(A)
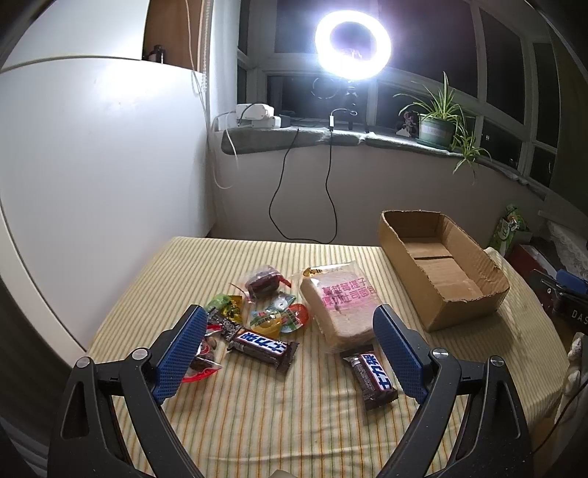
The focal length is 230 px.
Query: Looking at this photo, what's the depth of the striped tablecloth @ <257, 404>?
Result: Roughly 19 cm
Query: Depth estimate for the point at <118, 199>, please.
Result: Roughly 31 cm
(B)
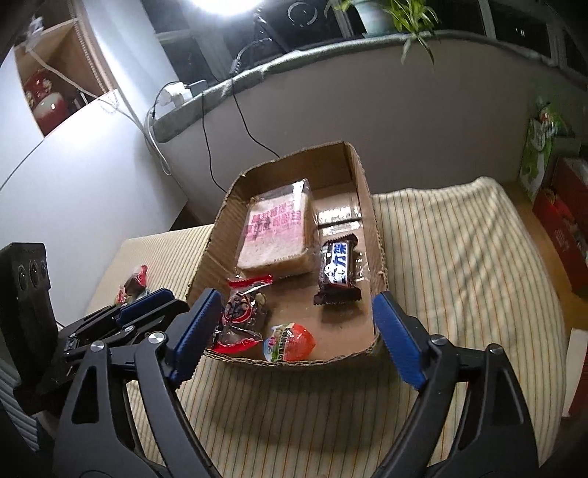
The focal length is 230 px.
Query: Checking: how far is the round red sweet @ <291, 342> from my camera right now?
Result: Roughly 17 cm
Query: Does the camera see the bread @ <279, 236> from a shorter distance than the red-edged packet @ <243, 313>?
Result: No
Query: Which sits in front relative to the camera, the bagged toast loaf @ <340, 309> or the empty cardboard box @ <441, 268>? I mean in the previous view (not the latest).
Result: The bagged toast loaf
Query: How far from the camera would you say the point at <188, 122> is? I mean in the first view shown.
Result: Roughly 50 cm
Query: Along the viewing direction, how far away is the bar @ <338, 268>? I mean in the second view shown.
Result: Roughly 20 cm
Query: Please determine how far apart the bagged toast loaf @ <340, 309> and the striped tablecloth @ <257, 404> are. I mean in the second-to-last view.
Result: Roughly 14 cm
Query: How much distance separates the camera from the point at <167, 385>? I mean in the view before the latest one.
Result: Roughly 6 cm
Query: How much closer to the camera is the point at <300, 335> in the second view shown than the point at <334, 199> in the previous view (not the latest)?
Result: 54 cm
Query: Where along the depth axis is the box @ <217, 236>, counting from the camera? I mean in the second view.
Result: Roughly 26 cm
